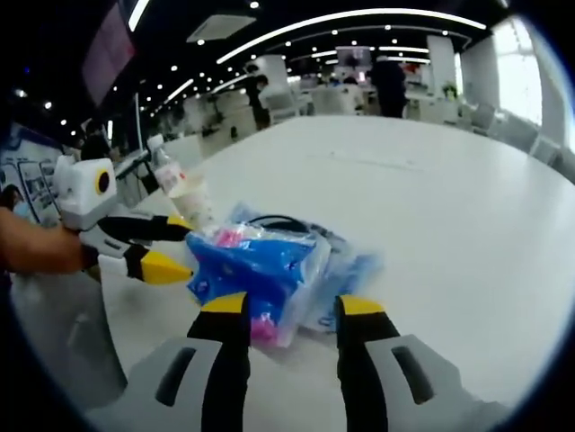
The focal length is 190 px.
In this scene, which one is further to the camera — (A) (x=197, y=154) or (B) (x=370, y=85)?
(B) (x=370, y=85)

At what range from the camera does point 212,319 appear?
2.99 inches

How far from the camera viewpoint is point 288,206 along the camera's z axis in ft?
1.03

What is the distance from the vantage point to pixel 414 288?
152mm

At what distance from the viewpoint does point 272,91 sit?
2.38m

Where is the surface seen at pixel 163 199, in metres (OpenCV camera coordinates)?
(-0.378, -0.042, 0.478)

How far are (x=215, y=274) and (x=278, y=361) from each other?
0.343 feet

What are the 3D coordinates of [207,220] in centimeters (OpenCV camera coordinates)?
(-13.8, 1.1, 29.4)

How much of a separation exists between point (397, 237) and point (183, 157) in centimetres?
218.0

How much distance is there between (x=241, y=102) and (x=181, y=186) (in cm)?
570.9

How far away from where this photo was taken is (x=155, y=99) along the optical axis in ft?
11.70

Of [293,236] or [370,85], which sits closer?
[293,236]

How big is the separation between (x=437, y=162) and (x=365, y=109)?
2421 mm

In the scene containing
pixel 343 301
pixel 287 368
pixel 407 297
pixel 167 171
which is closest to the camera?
pixel 343 301

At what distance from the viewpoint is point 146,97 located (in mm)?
3366

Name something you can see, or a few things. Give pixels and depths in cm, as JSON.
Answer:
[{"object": "bottle", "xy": [171, 178], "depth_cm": 30.4}]

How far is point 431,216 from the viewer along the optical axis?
0.22 metres

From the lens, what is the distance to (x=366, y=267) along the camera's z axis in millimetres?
169
